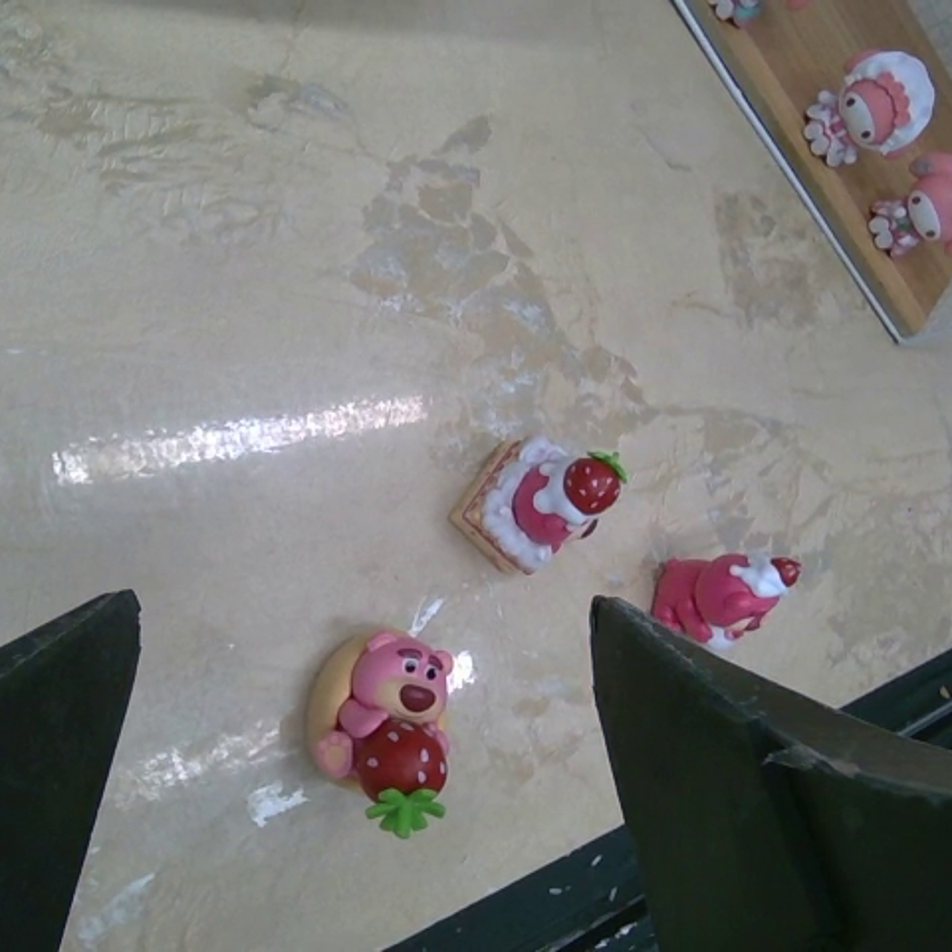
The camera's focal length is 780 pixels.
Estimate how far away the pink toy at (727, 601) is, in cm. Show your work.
Real span ≈ 5.4 cm
Edge pixels: (656, 595), (774, 605)
Apparent span = sqrt((774 - 656)^2 + (605 - 595)^2) = 118 px
Depth = focal length * real span / apparent span = 780 * 5.4 / 118 = 35.7 cm
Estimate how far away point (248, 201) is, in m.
0.313
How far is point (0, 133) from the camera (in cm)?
27.5
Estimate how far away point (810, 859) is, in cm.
6.8
